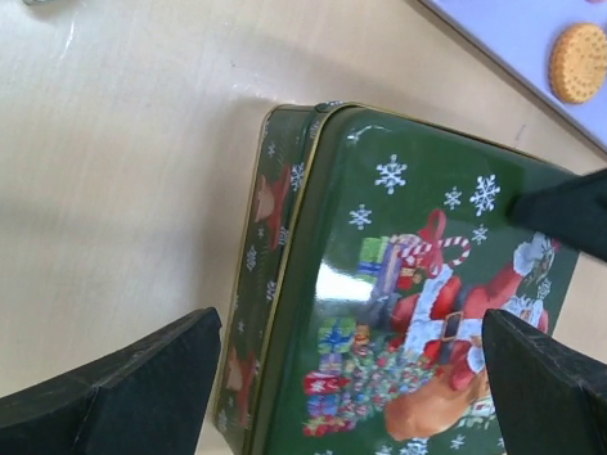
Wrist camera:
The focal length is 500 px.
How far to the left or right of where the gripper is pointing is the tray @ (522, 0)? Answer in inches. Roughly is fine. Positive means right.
4

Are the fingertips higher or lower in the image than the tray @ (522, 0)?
lower

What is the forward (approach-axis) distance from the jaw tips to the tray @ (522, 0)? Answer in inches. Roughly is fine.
8

